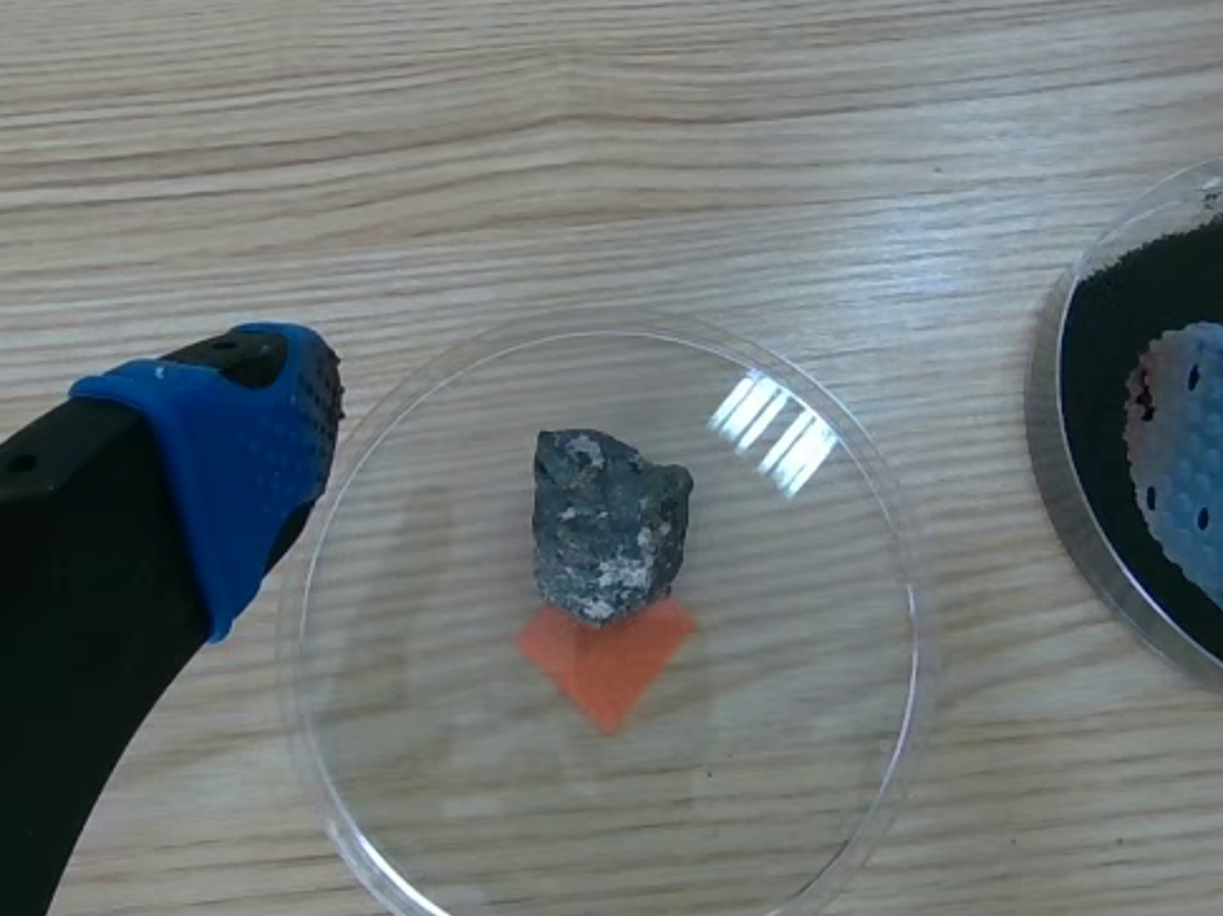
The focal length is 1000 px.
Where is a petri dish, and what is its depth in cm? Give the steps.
Pixel: (518, 828)
Edges: (283, 633), (929, 633)
Apparent size = 929 - 283 = 646 px
True size: about 9.7 cm
Distance from the camera = focal length * true size / apparent size = 1000 * 9.7 / 646 = 15.0 cm
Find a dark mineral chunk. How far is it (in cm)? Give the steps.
Pixel: (614, 508)
Edges: (608, 622), (615, 441)
Apparent size = sqrt((615 - 608)^2 + (622 - 441)^2) = 181 px
True size: about 2.6 cm
Distance from the camera = focal length * true size / apparent size = 1000 * 2.6 / 181 = 14.4 cm
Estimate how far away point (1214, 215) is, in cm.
17.2
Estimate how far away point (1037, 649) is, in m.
0.149
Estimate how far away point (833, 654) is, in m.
0.149
